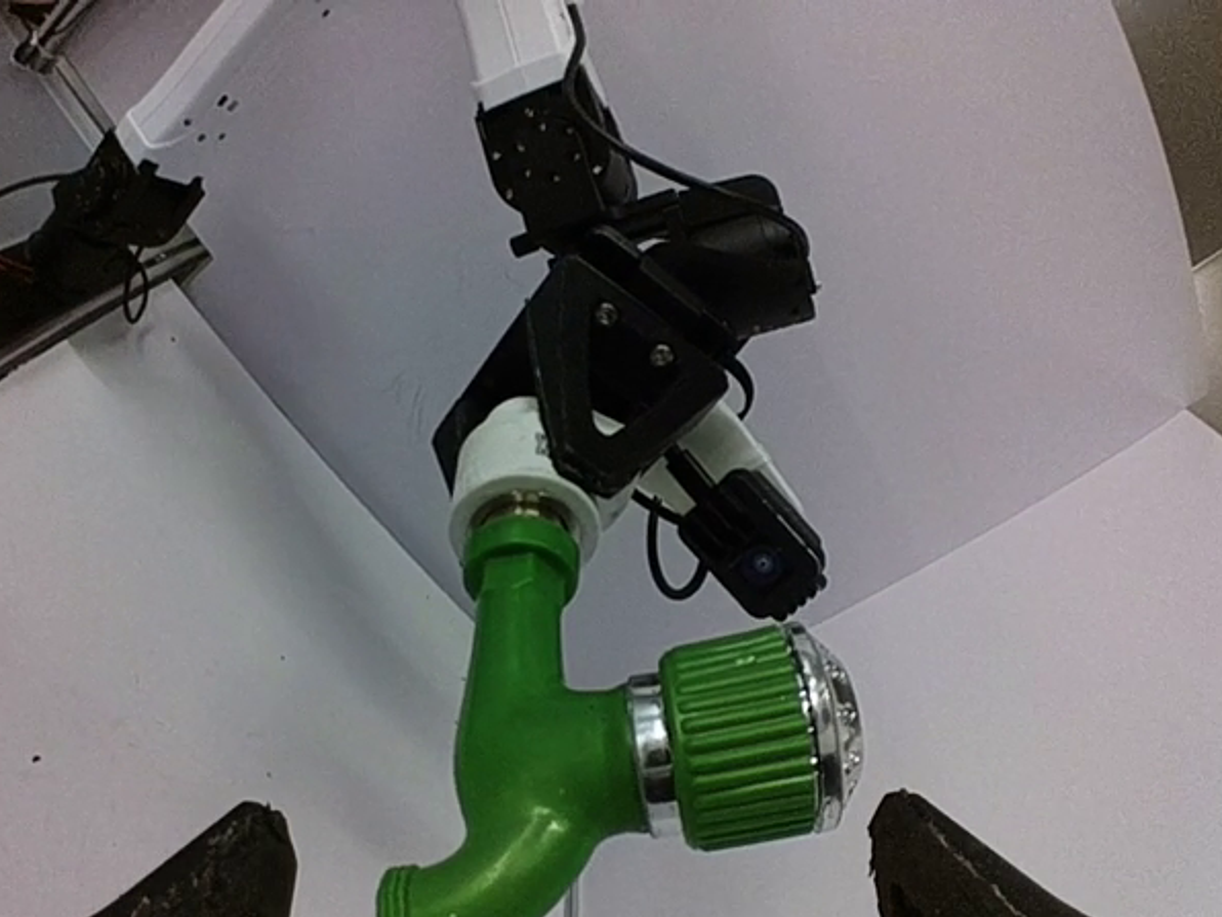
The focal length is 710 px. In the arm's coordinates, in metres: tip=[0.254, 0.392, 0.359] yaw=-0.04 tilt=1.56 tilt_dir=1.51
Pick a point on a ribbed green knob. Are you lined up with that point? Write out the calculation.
Ribbed green knob: at (737, 712)
Where the gripper would land if lowered straight down: (484, 881)
Gap right in the picture ≈ 0.004 m
Gap up in the picture ≈ 0.018 m
Picture right, in the arm's axes = (cos(yaw), sin(yaw)) = (cos(-0.04), sin(-0.04)) = (0.999, -0.040)
Picture up, in the arm's axes = (-sin(yaw), cos(yaw)) = (0.040, 0.999)
Move = gap right × picture right + gap up × picture up = 0.004 × (0.999, -0.040) + 0.018 × (0.040, 0.999) = (0.005, 0.018) m
Goal = tip + move = (0.254, 0.392) + (0.005, 0.018) = (0.259, 0.410) m
Length of the move = √(0.005² + 0.018²) = 0.019 m
Lined up (within 0.02 m)? 0.019 < 0.02, so yes
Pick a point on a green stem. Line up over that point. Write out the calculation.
Green stem: at (544, 749)
Where the gripper would land if lowered straight down: (484, 881)
Gap right in the picture ≈ -0.002 m
Gap up in the picture ≈ 0.021 m
Picture right, in the arm's axes = (cos(yaw), sin(yaw)) = (cos(-0.04), sin(-0.04)) = (0.999, -0.040)
Picture up, in the arm's axes = (-sin(yaw), cos(yaw)) = (0.040, 0.999)
Move = gap right × picture right + gap up × picture up = -0.002 × (0.999, -0.040) + 0.021 × (0.040, 0.999) = (-0.001, 0.021) m
Goal = tip + move = (0.254, 0.392) + (-0.001, 0.021) = (0.253, 0.413) m
Length of the move = √((-0.001)² + 0.021²) = 0.021 m
Lined up to begin with (within 0.02 m)? 0.021 ≥ 0.02, so no
